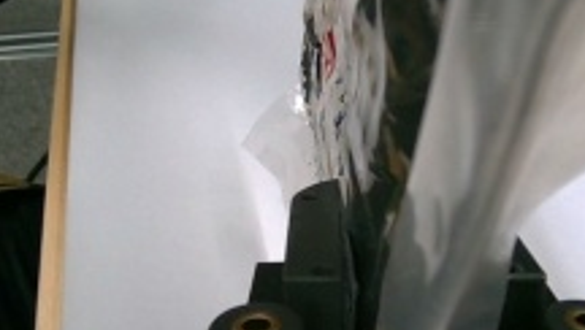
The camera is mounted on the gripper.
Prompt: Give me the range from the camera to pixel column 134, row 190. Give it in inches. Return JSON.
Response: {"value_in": 12.4}

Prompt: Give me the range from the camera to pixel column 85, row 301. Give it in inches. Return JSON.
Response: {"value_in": 10.9}

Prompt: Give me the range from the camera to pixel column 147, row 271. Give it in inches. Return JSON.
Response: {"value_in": 11.3}

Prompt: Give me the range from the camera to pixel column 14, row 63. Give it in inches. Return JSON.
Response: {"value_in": 51.7}

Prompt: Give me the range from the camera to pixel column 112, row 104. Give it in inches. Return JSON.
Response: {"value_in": 14.0}

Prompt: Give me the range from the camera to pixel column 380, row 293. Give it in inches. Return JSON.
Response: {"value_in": 3.1}

